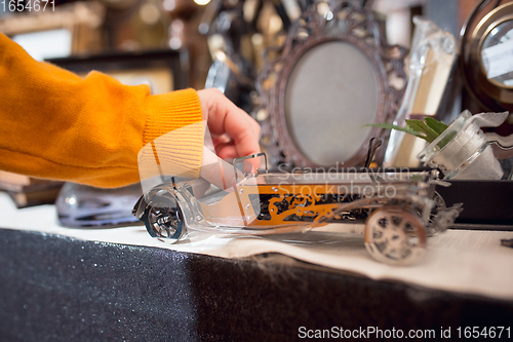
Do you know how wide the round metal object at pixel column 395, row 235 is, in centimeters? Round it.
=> 4 centimeters
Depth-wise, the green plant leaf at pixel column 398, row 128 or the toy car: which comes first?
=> the toy car
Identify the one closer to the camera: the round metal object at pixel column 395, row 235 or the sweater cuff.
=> the round metal object
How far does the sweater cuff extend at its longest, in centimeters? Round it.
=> 7 centimeters
